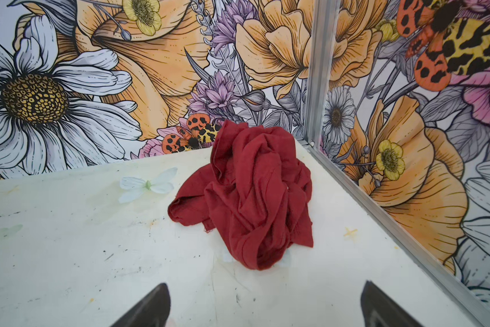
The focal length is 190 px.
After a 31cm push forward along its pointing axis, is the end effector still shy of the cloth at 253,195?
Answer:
no
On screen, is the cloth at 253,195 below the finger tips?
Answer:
no
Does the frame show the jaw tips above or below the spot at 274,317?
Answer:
above
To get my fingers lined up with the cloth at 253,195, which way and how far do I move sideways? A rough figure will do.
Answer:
left 1cm
